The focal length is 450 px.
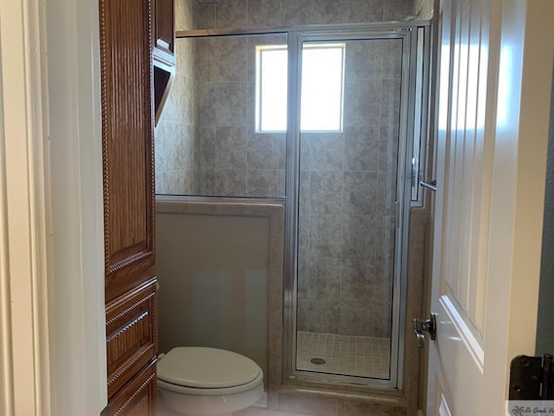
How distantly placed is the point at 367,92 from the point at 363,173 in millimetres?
527

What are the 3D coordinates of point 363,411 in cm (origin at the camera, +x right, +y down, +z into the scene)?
(43, 102, 230)

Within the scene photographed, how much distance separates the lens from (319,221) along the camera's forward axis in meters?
3.10

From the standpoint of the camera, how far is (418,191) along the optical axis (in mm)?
2300

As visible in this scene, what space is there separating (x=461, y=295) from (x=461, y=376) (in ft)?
0.53

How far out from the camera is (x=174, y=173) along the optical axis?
9.33ft

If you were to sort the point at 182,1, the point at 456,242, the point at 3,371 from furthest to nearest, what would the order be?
the point at 182,1
the point at 456,242
the point at 3,371

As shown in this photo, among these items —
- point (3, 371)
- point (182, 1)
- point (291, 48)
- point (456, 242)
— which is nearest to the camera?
point (3, 371)

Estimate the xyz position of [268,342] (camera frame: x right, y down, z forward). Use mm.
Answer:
(-46, 693, 2357)

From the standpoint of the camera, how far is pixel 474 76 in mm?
890

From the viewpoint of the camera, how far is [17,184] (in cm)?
50

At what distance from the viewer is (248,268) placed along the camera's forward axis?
7.68 ft

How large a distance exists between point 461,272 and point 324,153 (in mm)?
2155

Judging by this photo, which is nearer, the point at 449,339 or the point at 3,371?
the point at 3,371

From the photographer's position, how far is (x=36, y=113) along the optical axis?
0.50m

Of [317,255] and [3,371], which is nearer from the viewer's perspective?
[3,371]

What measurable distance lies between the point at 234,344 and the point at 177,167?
1173mm

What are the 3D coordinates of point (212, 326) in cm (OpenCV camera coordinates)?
(-34, 63, 241)

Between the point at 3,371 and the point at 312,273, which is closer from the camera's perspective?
the point at 3,371

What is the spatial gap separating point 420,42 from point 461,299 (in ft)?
5.53

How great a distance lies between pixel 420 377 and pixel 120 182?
6.14 feet

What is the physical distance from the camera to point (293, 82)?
2.32m

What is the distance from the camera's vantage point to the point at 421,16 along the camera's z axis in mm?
2623
